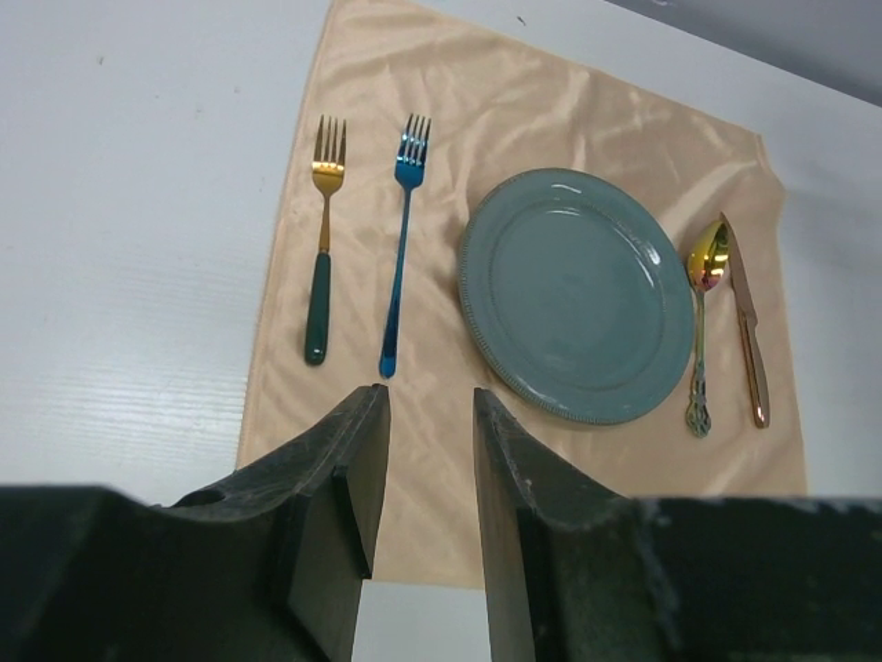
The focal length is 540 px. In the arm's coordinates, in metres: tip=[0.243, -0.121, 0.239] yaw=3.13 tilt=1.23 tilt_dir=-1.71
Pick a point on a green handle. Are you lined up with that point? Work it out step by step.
Green handle: at (320, 299)
Going straight down, the gripper lands at: (326, 462)
Offset right in the picture ~ -0.013 m
Offset up in the picture ~ 0.109 m
Picture right, in the arm's axes = (cos(yaw), sin(yaw)) = (cos(3.13), sin(3.13)) = (-1.000, 0.012)
Picture up, in the arm's axes = (-sin(yaw), cos(yaw)) = (-0.012, -1.000)
Move = offset right * picture right + offset up * picture up = -0.013 * (-1.000, 0.012) + 0.109 * (-0.012, -1.000) = (0.012, -0.109) m
Goal = tip + move = (0.243, -0.121) + (0.012, -0.109) = (0.255, -0.230) m
Length of the move = sqrt(0.012**2 + (-0.109)**2) = 0.110 m
Lined up (within 0.02 m)? 0.110 >= 0.02, so no
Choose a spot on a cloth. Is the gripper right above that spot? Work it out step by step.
Cloth: at (513, 109)
Going straight down, the gripper lands at: (326, 462)
Offset right in the picture ~ 0.143 m
Offset up in the picture ~ 0.319 m
Picture right, in the arm's axes = (cos(yaw), sin(yaw)) = (cos(3.13), sin(3.13)) = (-1.000, 0.012)
Picture up, in the arm's axes = (-sin(yaw), cos(yaw)) = (-0.012, -1.000)
Move = offset right * picture right + offset up * picture up = 0.143 * (-1.000, 0.012) + 0.319 * (-0.012, -1.000) = (-0.147, -0.317) m
Goal = tip + move = (0.243, -0.121) + (-0.147, -0.317) = (0.096, -0.438) m
Length of the move = sqrt((-0.147)**2 + (-0.317)**2) = 0.349 m
Lined up (within 0.02 m)? 0.349 >= 0.02, so no
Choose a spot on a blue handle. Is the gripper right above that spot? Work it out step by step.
Blue handle: at (390, 338)
Going straight down, the gripper lands at: (326, 462)
Offset right in the picture ~ 0.038 m
Offset up in the picture ~ 0.088 m
Picture right, in the arm's axes = (cos(yaw), sin(yaw)) = (cos(3.13), sin(3.13)) = (-1.000, 0.012)
Picture up, in the arm's axes = (-sin(yaw), cos(yaw)) = (-0.012, -1.000)
Move = offset right * picture right + offset up * picture up = 0.038 * (-1.000, 0.012) + 0.088 * (-0.012, -1.000) = (-0.039, -0.088) m
Goal = tip + move = (0.243, -0.121) + (-0.039, -0.088) = (0.204, -0.209) m
Length of the move = sqrt((-0.039)**2 + (-0.088)**2) = 0.096 m
Lined up (within 0.02 m)? 0.096 >= 0.02, so no
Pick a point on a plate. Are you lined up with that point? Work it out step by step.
Plate: at (576, 295)
Going straight down, the gripper lands at: (326, 462)
Offset right in the picture ~ 0.192 m
Offset up in the picture ~ 0.141 m
Picture right, in the arm's axes = (cos(yaw), sin(yaw)) = (cos(3.13), sin(3.13)) = (-1.000, 0.012)
Picture up, in the arm's axes = (-sin(yaw), cos(yaw)) = (-0.012, -1.000)
Move = offset right * picture right + offset up * picture up = 0.192 * (-1.000, 0.012) + 0.141 * (-0.012, -1.000) = (-0.194, -0.139) m
Goal = tip + move = (0.243, -0.121) + (-0.194, -0.139) = (0.049, -0.260) m
Length of the move = sqrt((-0.194)**2 + (-0.139)**2) = 0.239 m
Lined up (within 0.02 m)? 0.239 >= 0.02, so no
